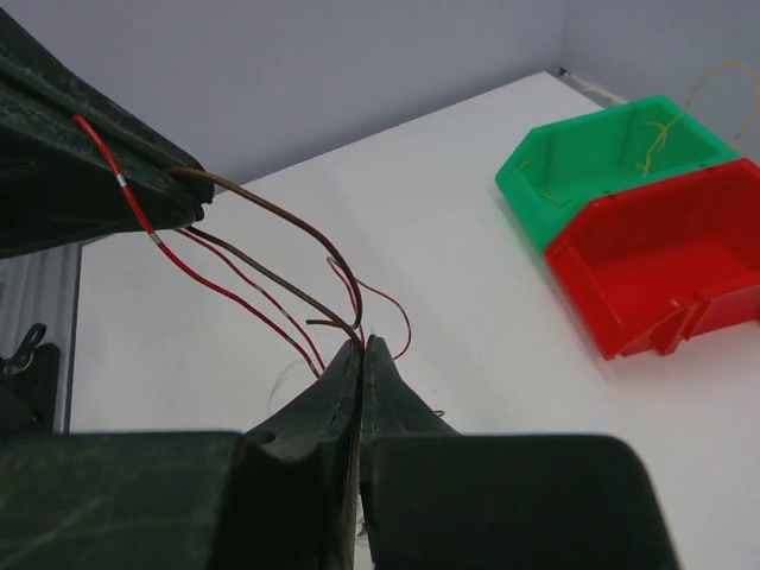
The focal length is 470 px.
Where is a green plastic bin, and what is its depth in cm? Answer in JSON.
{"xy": [568, 163], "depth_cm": 50.0}
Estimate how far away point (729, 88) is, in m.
0.491
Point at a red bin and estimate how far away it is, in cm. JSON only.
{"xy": [656, 261], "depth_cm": 43.0}
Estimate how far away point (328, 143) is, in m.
0.669
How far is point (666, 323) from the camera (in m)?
0.340
